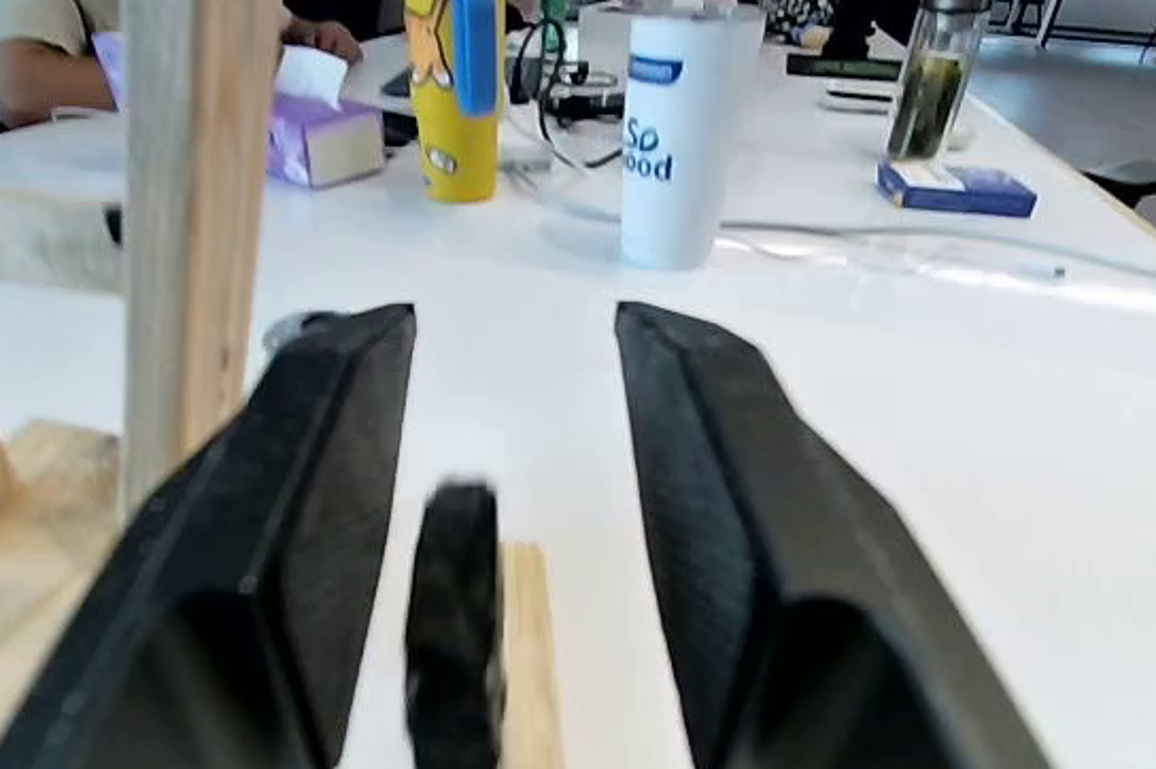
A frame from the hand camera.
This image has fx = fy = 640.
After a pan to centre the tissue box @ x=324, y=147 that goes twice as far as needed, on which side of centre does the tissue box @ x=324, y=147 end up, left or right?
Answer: Right.
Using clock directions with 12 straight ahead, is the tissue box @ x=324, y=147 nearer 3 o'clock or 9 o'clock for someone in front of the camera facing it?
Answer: 3 o'clock.
